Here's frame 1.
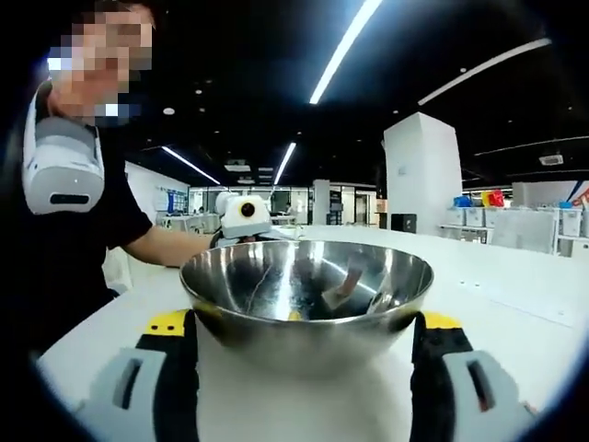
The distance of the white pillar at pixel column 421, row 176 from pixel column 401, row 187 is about 0.49 metres.
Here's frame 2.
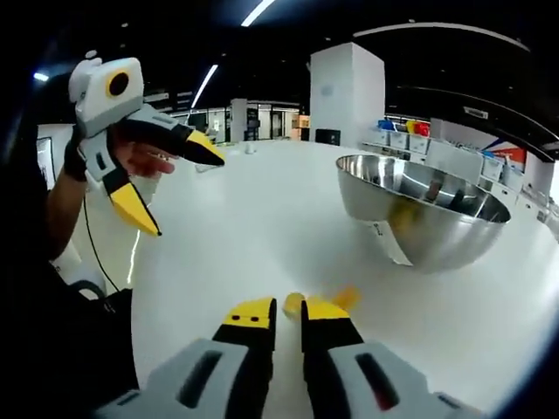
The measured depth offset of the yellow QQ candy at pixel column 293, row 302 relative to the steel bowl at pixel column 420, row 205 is 0.05 metres.
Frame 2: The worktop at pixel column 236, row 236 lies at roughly 0.21 metres from the camera.
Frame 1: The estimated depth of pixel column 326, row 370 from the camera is 0.07 metres.
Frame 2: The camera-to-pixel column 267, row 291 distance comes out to 0.14 metres.
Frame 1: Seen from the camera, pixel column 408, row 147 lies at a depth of 2.74 metres.
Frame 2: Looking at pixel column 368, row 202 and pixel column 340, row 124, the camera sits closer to pixel column 368, row 202.
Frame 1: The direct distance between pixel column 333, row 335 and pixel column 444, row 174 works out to 3.37 metres.
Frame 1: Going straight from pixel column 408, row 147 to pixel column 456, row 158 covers 0.99 metres.
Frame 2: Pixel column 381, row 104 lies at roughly 2.72 metres from the camera.
